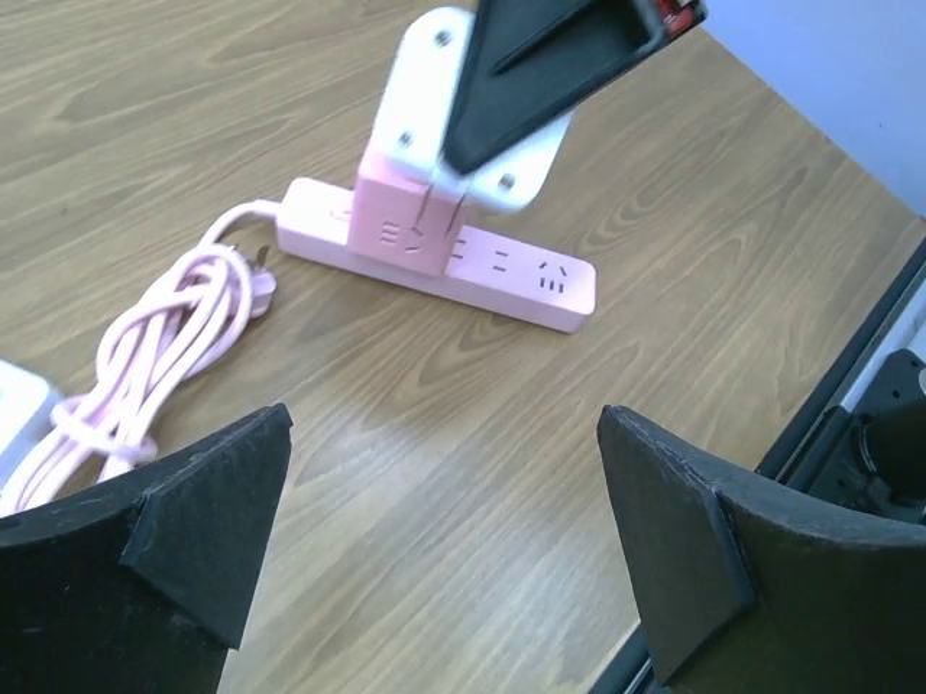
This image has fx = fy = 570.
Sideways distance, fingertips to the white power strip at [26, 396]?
19.9 centimeters to the left
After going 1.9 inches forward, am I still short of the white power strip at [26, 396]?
yes
